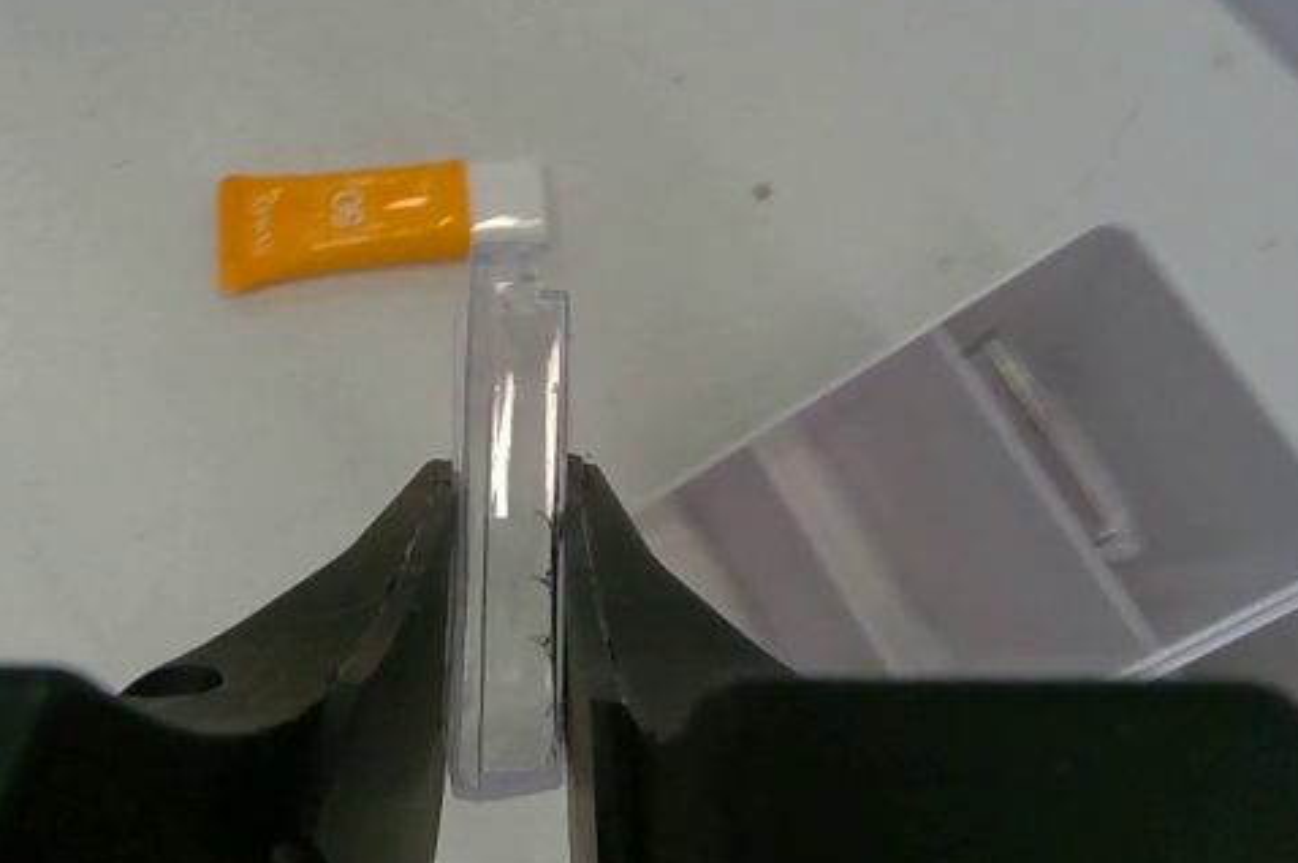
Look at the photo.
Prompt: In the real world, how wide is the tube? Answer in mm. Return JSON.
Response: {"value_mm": 34}

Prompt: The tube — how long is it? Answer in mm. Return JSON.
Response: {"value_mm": 115}

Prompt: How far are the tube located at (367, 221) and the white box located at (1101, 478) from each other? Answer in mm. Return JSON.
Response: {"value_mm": 243}

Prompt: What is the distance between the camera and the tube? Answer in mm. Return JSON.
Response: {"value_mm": 372}

